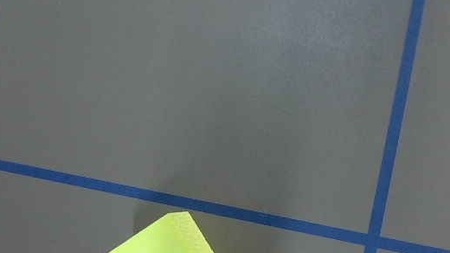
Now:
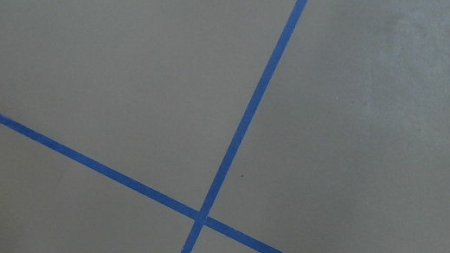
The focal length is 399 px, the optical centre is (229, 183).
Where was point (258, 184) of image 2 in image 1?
[5, 108]
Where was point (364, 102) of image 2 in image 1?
[85, 0]
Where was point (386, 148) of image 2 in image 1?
[113, 39]
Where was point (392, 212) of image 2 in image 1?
[131, 100]
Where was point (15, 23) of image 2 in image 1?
out of view
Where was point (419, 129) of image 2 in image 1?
[138, 13]
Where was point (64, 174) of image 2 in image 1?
out of view
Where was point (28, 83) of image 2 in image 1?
out of view
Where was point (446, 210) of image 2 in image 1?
[178, 84]
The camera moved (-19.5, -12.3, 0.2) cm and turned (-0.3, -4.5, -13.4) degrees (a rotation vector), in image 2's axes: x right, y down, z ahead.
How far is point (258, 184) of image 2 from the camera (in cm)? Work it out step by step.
Match in image 1: (5, 108)
Lens distortion: small
Without the rotation = (5, 108) rotated by (0.3, 4.5, 13.4) degrees = (66, 64)
Disparity in x = 66 - 258 = -192 px
Pixels from centre = 66 - 229 = -163 px
Depth = (focal length * move right - pixels from centre * move ahead) / disparity = (399 * (-19.5) - (-163) * 0.2) / (-192) = (-7780.5 - (-32.6)) / (-192) = -7747.9 / (-192) = 40.4 cm
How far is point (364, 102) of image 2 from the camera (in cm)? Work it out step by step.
Match in image 1: (85, 0)
Lens distortion: small
Without the rotation = (85, 0) rotated by (0.3, 4.5, 13.4) degrees = (164, -23)
Disparity in x = 164 - 364 = -200 px
Pixels from centre = 164 - 229 = -65 px
Depth = (focal length * move right - pixels from centre * move ahead) / disparity = (399 * (-19.5) - (-65) * 0.2) / (-200) = (-7780.5 - (-13)) / (-200) = -7767.5 / (-200) = 38.8 cm
